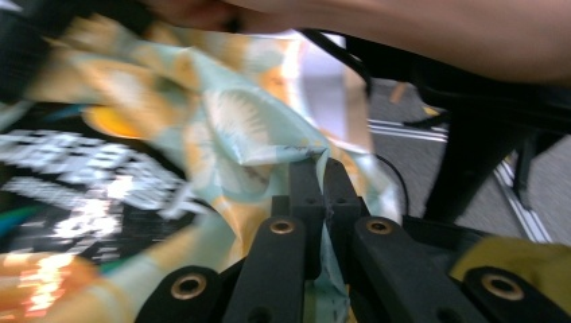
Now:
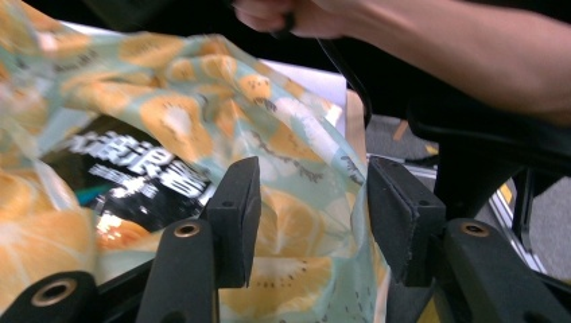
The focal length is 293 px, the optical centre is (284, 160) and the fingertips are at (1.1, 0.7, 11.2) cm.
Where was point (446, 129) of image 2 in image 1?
[458, 94]
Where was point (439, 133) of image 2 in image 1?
[451, 97]
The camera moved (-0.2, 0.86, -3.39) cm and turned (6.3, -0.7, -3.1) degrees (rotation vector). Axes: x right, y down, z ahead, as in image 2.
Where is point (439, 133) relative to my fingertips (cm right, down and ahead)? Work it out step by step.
In image 1: (451, 97)
Lens distortion: small
Without the rotation = (451, 97) rotated by (-6.3, 0.7, 3.1) degrees = (455, 139)
Shift in x = 455 - 439 = 16 px
Pixels from centre = 455 - 284 = 171 px
Depth = (focal length · move right - pixels from centre · move ahead) / shift = (293 · (-0.2) - 171 · (-3.39)) / 16 = (-58.6 - (-579.69)) / 16 = 521.09 / 16 = 32.6 cm
Right of the camera ≈ 17.5 cm
Down from the camera ≈ -3.0 cm
From the fingertips = (right, down, depth) - fingertips = (17.5, -3.0, 32.6) - (1.1, 0.7, 11.2) = (16.4, -3.7, 21.4) cm
Is that point where the fingertips would close? no
